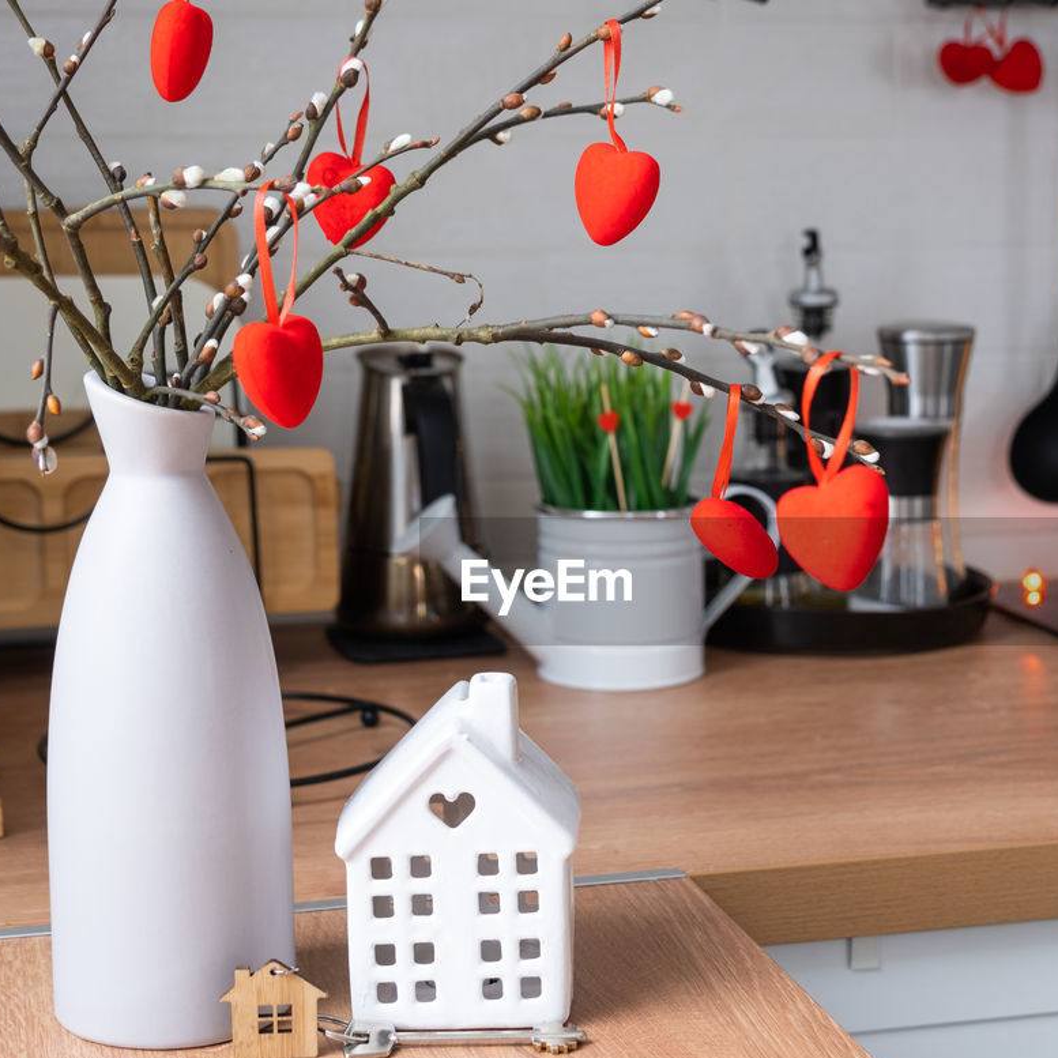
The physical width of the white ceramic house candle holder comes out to 9 cm.
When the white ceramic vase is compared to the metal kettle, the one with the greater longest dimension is the white ceramic vase.
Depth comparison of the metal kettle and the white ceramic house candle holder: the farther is the metal kettle.
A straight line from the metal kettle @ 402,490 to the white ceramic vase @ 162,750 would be 61 cm long.
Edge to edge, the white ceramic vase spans 10 cm.
